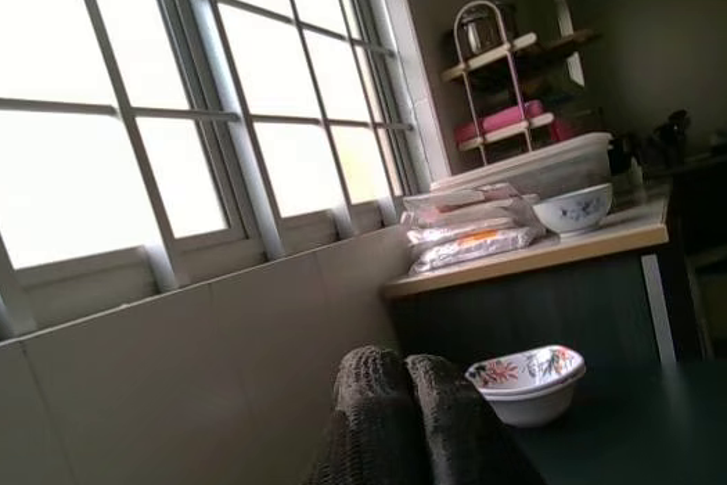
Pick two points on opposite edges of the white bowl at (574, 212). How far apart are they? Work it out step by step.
True span ≈ 10.0 cm
Opposite edges: (542, 222), (611, 202)
Span in pixels = √((611 − 542)² + (222 − 202)²) = 72 px
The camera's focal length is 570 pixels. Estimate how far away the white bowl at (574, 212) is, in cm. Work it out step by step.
Depth = focal length × true span / span in pixels = 570 × 10.0 / 72 = 79.2 cm
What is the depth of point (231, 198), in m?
0.784
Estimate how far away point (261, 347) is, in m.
0.622
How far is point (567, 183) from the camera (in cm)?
93.8
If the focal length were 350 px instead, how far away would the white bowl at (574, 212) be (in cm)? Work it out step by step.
Depth = focal length × true span / span in pixels = 350 × 10.0 / 72 = 48.6 cm
